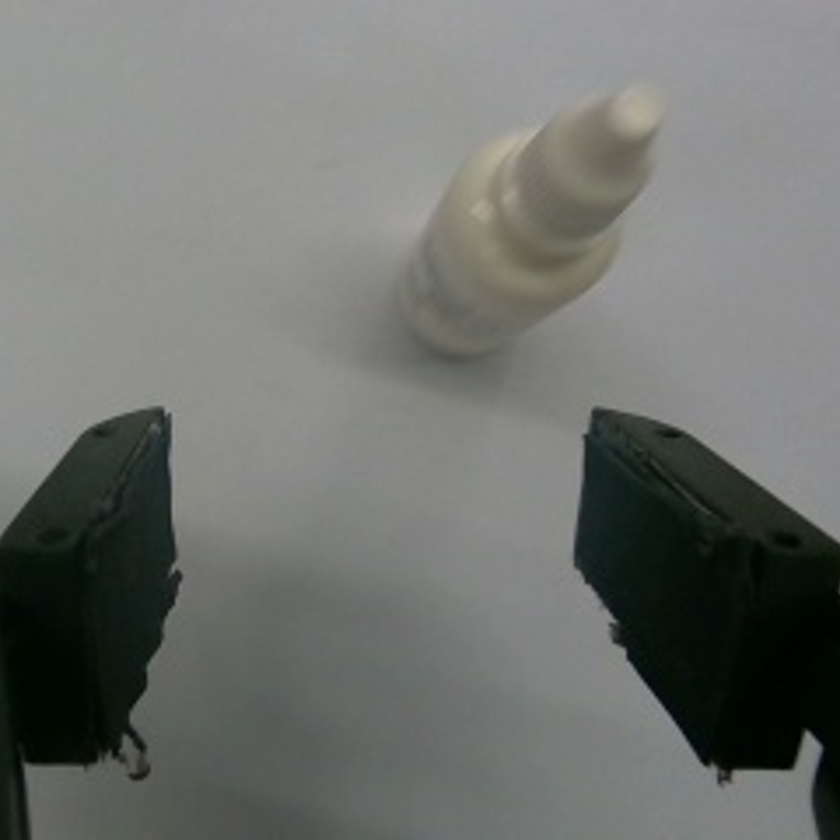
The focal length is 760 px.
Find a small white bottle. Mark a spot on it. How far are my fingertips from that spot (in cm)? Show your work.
Where the fingertips would meet: at (370, 463), depth ≈ 11.2 cm
Small white bottle: at (519, 243), depth ≈ 12.0 cm
Forward = object depth - fingertip depth = 12.0 - 11.2 = 0.8 cm
Right of the fingertips ≈ 2.4 cm
Down from the fingertips ≈ -3.4 cm
Straight-line distance = √(forward² + right² + down²) = √(0.8² + 2.4² + (-3.4)²) = 4.2 cm
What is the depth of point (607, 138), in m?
0.10
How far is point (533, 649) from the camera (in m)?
0.17
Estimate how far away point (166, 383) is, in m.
0.17
